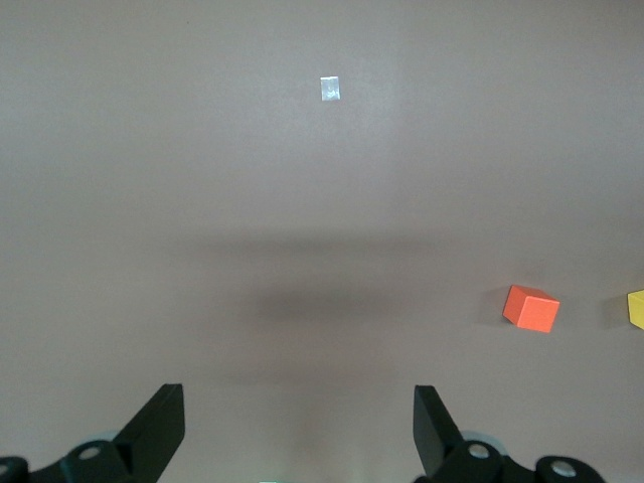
Is the spot at (201, 251) less than 10 in out from the lens? Yes or no? Answer: No.
is the orange cube at (529, 308) nearer to camera compared to the spot at (582, 447)
Yes or no? Answer: Yes.
What distance separates the spot at (554, 310) from the camera? Use inches. Answer in a sentence. Answer: Measured from the camera, the spot at (554, 310) is 21.4 in away.
depth from camera for the spot at (259, 70)
Use inches. Tell me briefly. Answer: The spot at (259, 70) is at a depth of 20.4 in.
Please compute the straight-line distance between the orange cube at (529, 308) and the spot at (201, 251). Use inches. Answer in a sentence. Answer: The orange cube at (529, 308) and the spot at (201, 251) are 18.8 in apart.
Depth to the spot at (119, 144), please. Use inches. Tell me briefly. Answer: The depth of the spot at (119, 144) is 21.3 in.
Tell me the distance from the viewpoint to the spot at (443, 211). Use inches. Tell me briefly. Answer: The depth at the spot at (443, 211) is 22.1 in.
